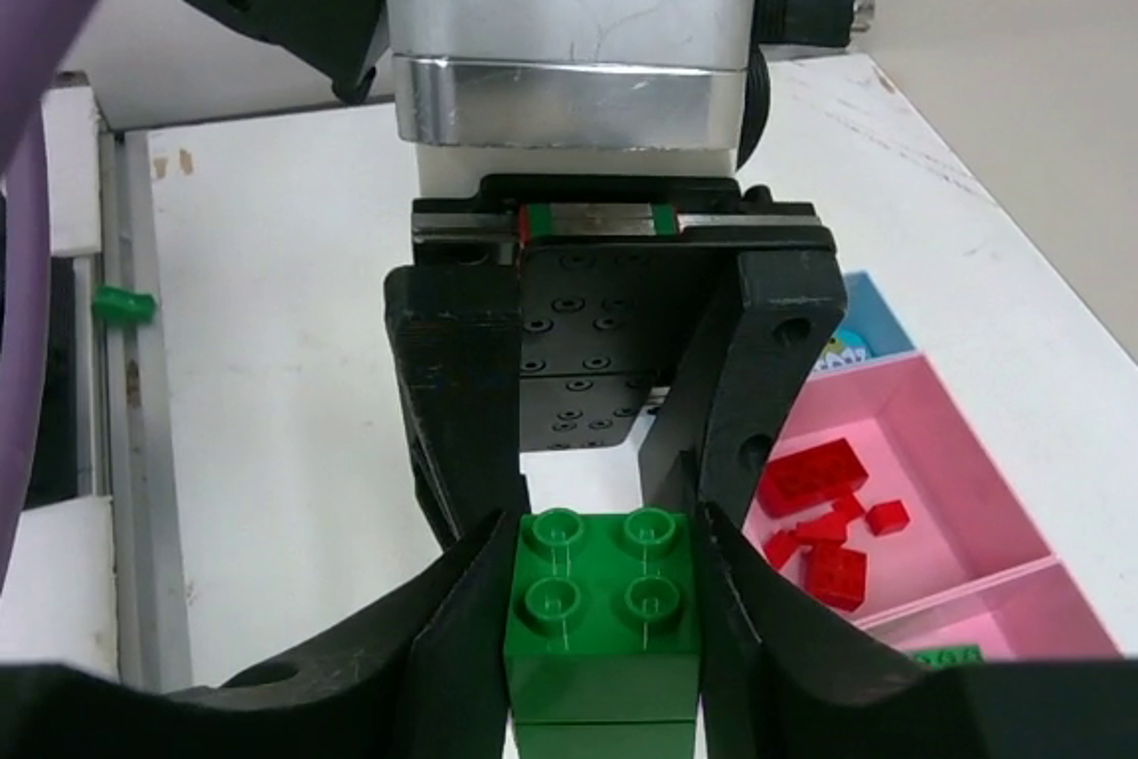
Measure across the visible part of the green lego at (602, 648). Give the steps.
Actual span ≈ 3.5 cm
Edge pixels: (599, 517), (604, 723)
Span in the image = √((604 - 599)² + (723 - 517)²) = 206 px
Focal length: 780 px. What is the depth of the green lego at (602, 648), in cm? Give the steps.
Distance = focal length × actual span / span in the image = 780 × 3.5 / 206 = 13.3 cm
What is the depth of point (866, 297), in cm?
53.5
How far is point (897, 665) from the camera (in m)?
0.073
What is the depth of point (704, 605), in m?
0.116
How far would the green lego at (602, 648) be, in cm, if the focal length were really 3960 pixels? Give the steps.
Distance = focal length × actual span / span in the image = 3960 × 3.5 / 206 = 67.3 cm
